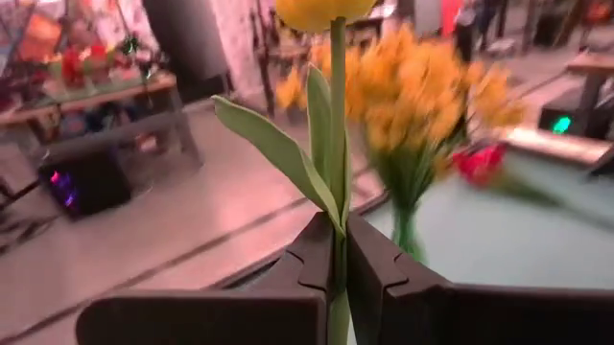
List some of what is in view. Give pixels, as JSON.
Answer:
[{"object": "long leaf", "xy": [278, 149]}]

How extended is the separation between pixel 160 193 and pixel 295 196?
1.235m

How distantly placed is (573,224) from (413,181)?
34.2 cm

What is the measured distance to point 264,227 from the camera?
206.9 cm

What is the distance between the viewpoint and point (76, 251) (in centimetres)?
211.1

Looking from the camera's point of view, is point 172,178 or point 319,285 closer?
point 319,285

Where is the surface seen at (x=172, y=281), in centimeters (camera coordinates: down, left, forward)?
(60.3, 77.8, 175.2)

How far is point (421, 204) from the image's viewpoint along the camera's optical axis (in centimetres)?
57.2

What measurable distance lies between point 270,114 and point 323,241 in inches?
163.74

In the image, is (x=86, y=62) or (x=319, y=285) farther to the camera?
(x=86, y=62)

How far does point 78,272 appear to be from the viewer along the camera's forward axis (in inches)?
75.50

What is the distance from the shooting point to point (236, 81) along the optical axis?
438.9 cm

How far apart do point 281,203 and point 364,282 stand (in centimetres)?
224.7

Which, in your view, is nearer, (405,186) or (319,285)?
(319,285)

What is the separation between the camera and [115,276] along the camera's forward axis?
1.847 meters

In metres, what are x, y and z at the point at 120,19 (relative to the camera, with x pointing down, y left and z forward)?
(-1.507, 1.829, 2.976)

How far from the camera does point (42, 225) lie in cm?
242.2

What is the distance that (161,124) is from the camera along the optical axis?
2657 mm
